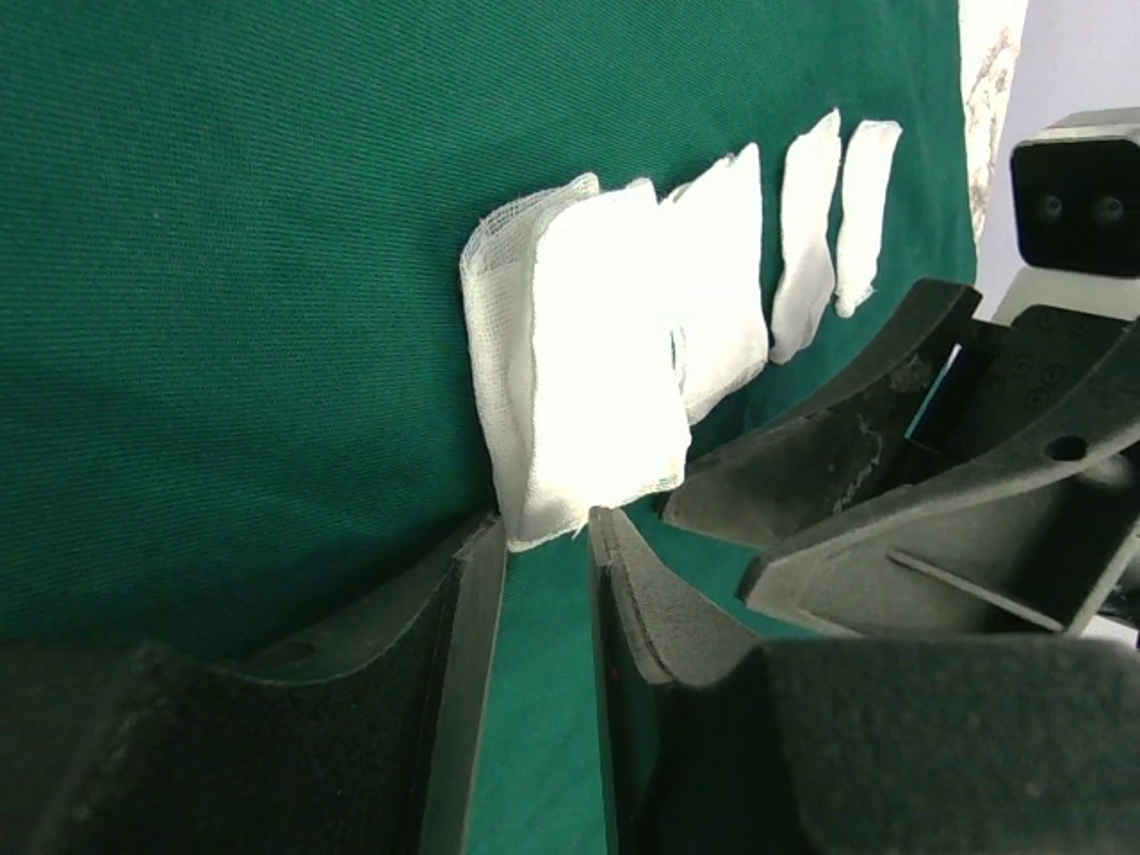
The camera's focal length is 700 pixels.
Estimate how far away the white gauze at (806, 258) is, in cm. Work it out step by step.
Physical size ≈ 7.6 cm
Opposite edges: (799, 350), (817, 124)
Size in pixels = sqrt((817 - 799)^2 + (350 - 124)^2) = 227 px
Depth = focal length * physical size / size in pixels = 700 * 7.6 / 227 = 23.4 cm
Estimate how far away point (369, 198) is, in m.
0.105
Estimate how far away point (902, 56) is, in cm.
27.1
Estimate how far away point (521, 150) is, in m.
0.127
